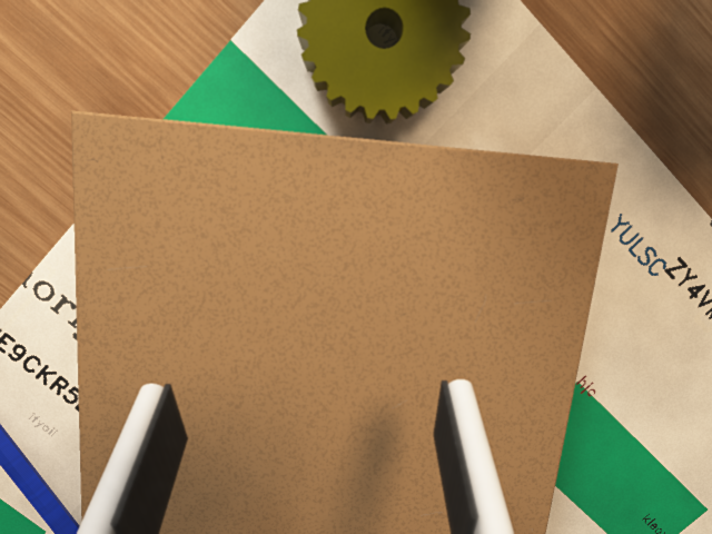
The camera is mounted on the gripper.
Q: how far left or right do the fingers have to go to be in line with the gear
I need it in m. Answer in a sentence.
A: Lining my fingers up with the gear takes a sideways move of 0.021 m right.
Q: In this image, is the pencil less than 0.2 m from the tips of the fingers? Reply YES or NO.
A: YES.
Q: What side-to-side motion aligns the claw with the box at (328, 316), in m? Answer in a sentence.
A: Measured sideways from the fingers, the position of the box is 0.004 m right.
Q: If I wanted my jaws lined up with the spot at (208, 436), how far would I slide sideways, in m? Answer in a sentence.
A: The off-center distance of the spot at (208, 436) from the gripper centerline is 0.040 m left.
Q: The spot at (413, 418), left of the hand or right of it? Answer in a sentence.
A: With the gripper as reference, the spot at (413, 418) sits to the right.
